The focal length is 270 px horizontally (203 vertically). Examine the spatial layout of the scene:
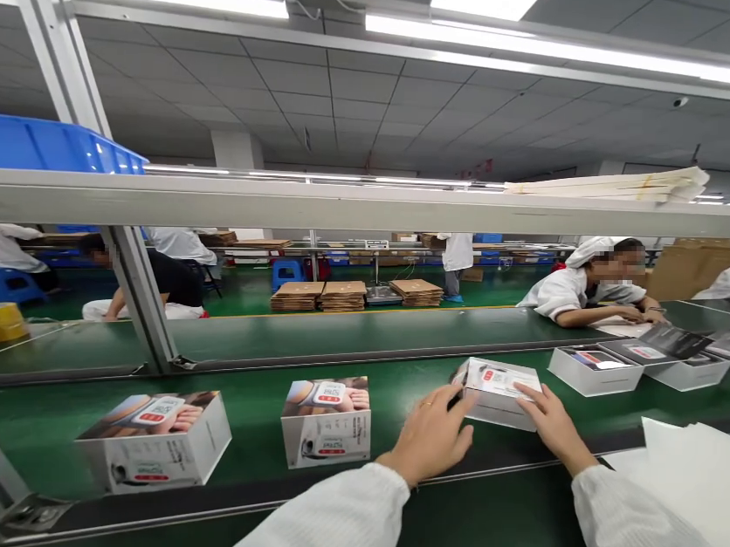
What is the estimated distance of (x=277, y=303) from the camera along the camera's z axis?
308.6 cm

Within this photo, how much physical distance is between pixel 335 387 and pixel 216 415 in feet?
0.607

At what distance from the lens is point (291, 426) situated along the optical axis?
38.4 centimetres

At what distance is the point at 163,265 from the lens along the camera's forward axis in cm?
192.9

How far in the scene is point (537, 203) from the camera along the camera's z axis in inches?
12.42

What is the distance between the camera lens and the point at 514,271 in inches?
279.60

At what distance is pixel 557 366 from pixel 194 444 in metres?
0.729

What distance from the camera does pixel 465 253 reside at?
3.121 m

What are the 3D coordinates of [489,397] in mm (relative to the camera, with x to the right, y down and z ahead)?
(231, 306, 473)

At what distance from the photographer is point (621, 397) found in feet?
1.811

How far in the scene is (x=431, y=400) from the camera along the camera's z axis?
0.383m

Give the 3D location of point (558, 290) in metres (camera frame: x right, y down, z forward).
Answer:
(0.758, 0.088, 0.984)

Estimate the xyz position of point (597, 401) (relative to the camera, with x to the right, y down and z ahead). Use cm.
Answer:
(53.9, 39.3, 55.6)

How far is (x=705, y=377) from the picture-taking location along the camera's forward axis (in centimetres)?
53.8
